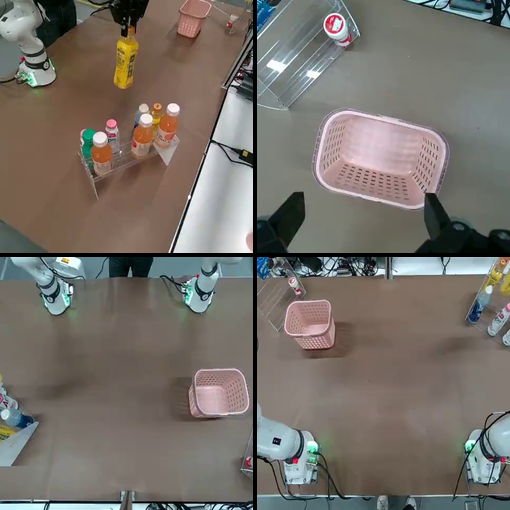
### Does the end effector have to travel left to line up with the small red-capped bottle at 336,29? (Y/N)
Y

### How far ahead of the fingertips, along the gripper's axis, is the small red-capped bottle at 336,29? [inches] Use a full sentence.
The remaining forward travel before the fingers are even with the small red-capped bottle at 336,29 is 14.3 in.

